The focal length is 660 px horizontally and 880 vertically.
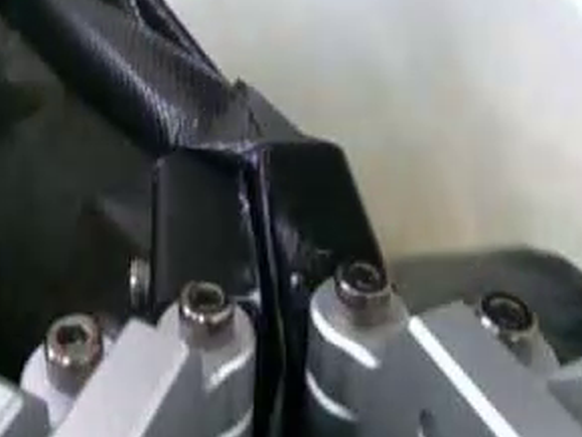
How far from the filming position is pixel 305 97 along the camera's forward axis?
298 millimetres

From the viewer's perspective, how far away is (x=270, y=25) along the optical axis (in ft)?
0.924

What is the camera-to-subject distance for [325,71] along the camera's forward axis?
0.289m

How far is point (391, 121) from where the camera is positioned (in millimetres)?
288

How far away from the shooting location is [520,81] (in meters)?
0.239

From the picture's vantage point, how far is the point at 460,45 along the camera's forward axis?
25.3 centimetres

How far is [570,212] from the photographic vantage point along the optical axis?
23.4 centimetres

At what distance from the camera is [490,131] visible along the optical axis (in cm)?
25.7

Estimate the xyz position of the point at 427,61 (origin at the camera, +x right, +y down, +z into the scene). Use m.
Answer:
(0.052, -0.046, 0.265)

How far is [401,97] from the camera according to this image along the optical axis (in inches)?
11.03

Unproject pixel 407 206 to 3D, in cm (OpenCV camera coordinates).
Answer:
(4.9, -0.5, 30.1)

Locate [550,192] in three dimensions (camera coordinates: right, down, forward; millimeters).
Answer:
(86, -8, 240)
